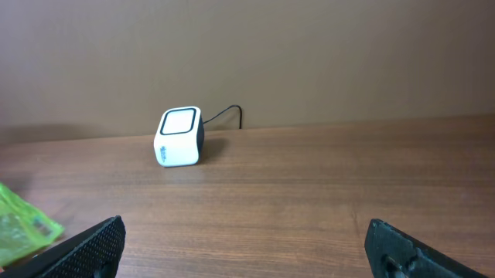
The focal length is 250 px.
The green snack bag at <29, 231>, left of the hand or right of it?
Left.
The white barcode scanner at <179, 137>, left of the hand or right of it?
Left.
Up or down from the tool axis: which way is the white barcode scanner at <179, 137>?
Down.
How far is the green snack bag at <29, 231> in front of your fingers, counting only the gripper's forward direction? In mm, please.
194mm.
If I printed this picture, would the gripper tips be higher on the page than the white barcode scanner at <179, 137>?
Nope.
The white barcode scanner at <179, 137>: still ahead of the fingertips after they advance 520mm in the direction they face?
Nope.
